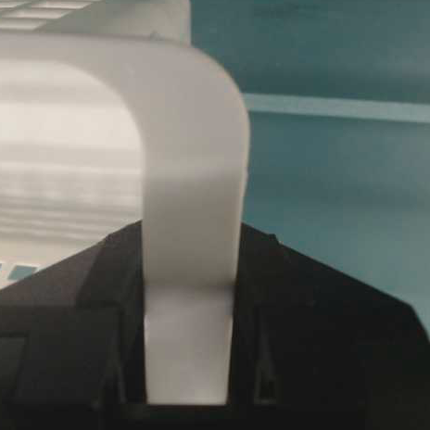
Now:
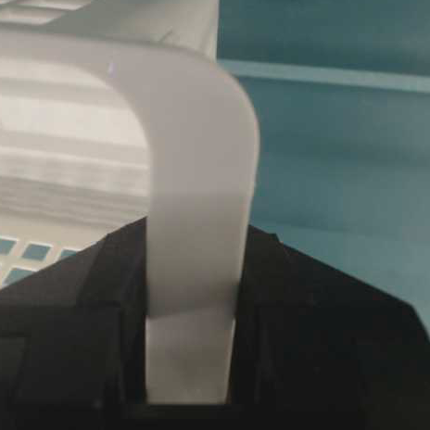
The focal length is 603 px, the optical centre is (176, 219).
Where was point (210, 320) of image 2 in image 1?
moved
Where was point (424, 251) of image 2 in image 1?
out of view
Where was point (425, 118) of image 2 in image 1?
out of view
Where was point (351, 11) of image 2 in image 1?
[361, 31]
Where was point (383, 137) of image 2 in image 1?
[403, 179]
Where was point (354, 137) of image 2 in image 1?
[367, 180]
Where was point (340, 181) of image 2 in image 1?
[351, 230]
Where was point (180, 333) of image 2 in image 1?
moved
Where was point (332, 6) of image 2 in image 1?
[337, 26]
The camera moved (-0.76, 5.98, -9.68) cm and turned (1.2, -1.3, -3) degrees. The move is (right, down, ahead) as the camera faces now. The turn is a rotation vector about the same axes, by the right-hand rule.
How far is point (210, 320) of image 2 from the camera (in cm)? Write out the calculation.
Same point in image 1: it moved, so can't triangulate
Depth ≈ 12.1 cm
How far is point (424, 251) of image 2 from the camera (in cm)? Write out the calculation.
Same point in image 1: out of view, so can't triangulate
Depth ≈ 56.1 cm
